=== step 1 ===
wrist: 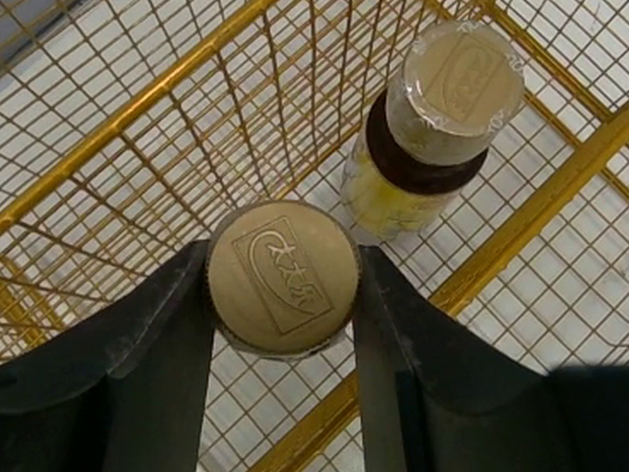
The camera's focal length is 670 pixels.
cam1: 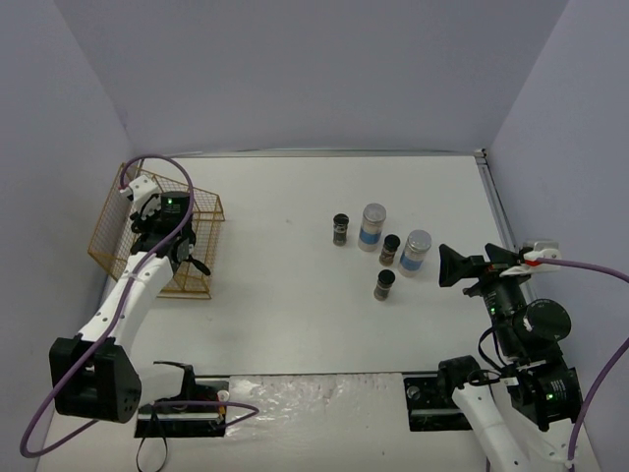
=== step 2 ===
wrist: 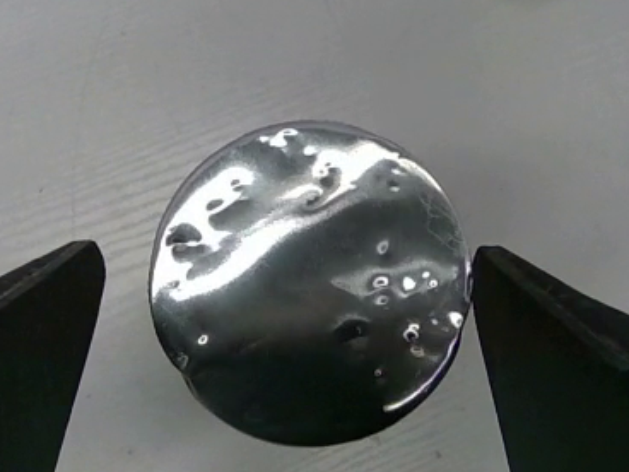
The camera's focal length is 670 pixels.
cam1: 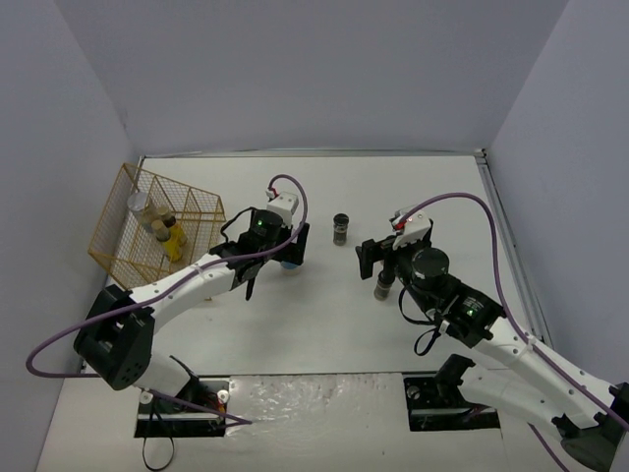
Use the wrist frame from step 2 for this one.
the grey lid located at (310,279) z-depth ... 0.112 m
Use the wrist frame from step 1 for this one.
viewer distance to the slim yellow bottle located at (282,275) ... 0.124 m
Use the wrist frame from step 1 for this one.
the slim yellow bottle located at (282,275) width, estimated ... 0.028 m
